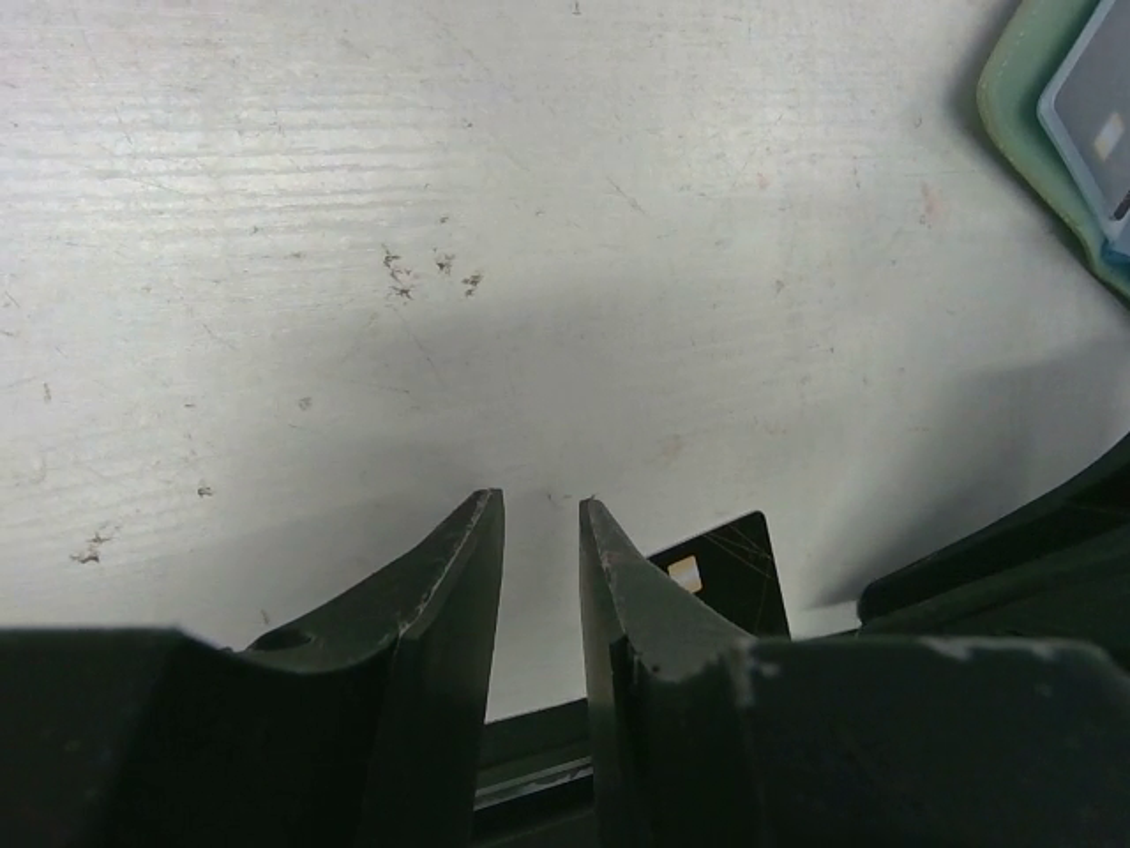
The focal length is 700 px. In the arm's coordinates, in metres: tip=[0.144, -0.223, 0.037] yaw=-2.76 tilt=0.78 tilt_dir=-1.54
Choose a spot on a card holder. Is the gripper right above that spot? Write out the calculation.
Card holder: at (1069, 106)
Going straight down, the gripper lands at: (510, 486)
Error right in the picture ≈ 0.139 m
Error up in the picture ≈ 0.095 m
Picture right, in the arm's axes = (cos(yaw), sin(yaw)) = (cos(-2.76), sin(-2.76)) = (-0.928, -0.372)
Picture up, in the arm's axes = (-sin(yaw), cos(yaw)) = (0.372, -0.928)
Move = error right × picture right + error up × picture up = 0.139 × (-0.928, -0.372) + 0.095 × (0.372, -0.928) = (-0.094, -0.140) m
Goal = tip + move = (0.144, -0.223) + (-0.094, -0.140) = (0.050, -0.363) m
Distance to move = √((-0.094)² + (-0.140)²) = 0.169 m
Lined up (within 0.02 m)? 0.169 ≥ 0.02, so no
